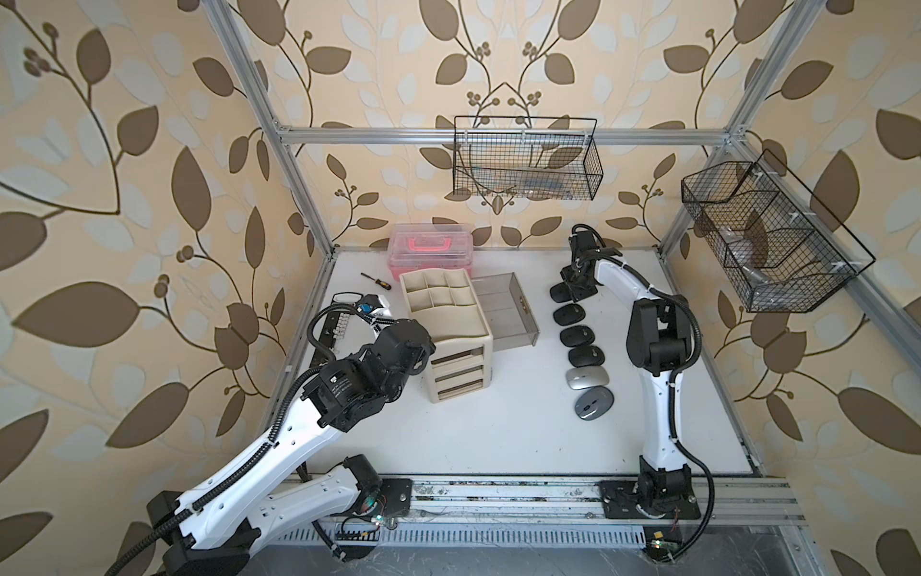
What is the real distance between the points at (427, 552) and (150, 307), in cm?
67.4
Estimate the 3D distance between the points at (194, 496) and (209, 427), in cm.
39.8
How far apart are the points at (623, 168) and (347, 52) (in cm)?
77.9
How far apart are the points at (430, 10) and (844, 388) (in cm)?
111.0
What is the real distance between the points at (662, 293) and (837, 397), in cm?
41.0
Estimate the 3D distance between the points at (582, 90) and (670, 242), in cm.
62.5
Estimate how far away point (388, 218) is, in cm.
117.2
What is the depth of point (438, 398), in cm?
86.4
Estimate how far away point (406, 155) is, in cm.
100.6
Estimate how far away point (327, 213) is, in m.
1.166
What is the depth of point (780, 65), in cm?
79.7
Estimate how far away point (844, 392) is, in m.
0.659
